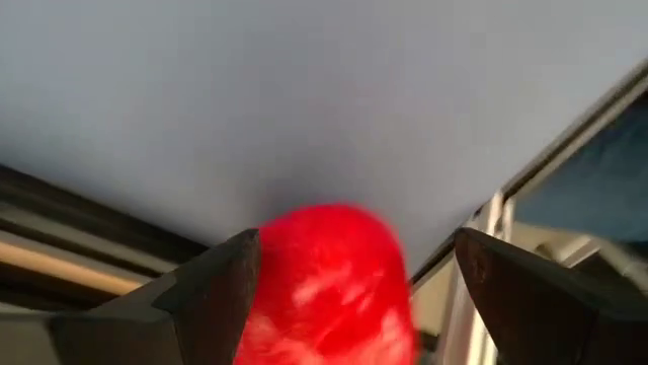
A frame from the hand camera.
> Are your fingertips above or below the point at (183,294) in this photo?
above
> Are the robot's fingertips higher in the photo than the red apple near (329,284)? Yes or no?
yes
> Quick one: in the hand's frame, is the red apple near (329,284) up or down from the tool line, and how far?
down: 2.2 centimetres
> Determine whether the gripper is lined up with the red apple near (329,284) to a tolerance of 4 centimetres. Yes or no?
yes
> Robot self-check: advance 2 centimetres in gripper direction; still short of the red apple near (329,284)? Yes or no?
no
